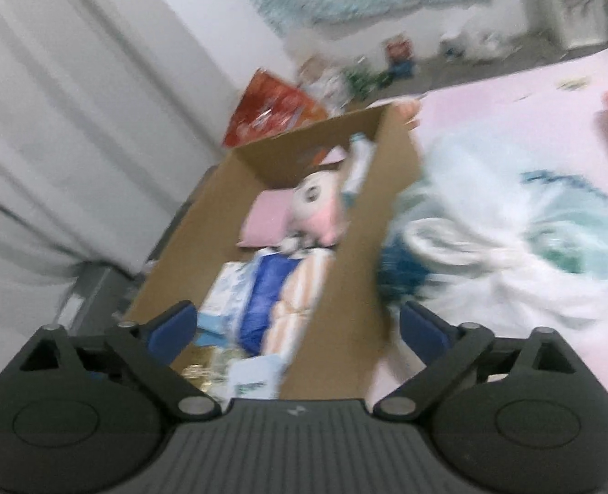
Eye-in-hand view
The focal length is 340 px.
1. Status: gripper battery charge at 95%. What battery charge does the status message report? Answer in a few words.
95% charge
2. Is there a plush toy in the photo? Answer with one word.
Yes
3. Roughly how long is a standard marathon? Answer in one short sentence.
A standard marathon is about 42.2 kilometres long.
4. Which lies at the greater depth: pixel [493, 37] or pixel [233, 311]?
pixel [493, 37]
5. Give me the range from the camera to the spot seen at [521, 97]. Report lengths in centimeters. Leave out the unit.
41.3
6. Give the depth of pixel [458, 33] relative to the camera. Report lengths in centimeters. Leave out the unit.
133.1
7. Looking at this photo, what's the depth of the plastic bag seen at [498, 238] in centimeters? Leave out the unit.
21.8
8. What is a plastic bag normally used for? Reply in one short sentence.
It is normally used for carrying or storing things.
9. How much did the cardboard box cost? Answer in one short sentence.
I can't tell the cost of the box from the photo.
